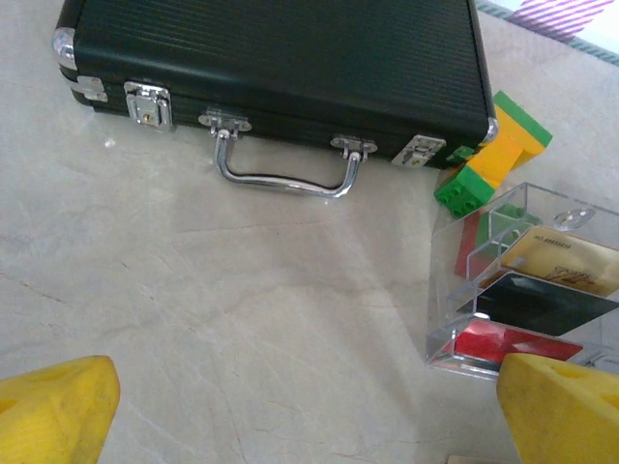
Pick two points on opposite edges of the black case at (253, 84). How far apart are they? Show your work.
True span ≈ 28.9 cm
Opposite edges: (70, 84), (488, 84)
Apparent span = 488 − 70 = 418 px
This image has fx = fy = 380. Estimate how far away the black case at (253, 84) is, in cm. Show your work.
Distance = focal length × true span / apparent span = 380 × 28.9 / 418 = 26.3 cm
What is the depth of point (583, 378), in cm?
7.5
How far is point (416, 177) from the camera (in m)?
0.32
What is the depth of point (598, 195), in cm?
37.4
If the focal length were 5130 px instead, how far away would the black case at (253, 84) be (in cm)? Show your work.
Distance = focal length × true span / apparent span = 5130 × 28.9 / 418 = 354.7 cm
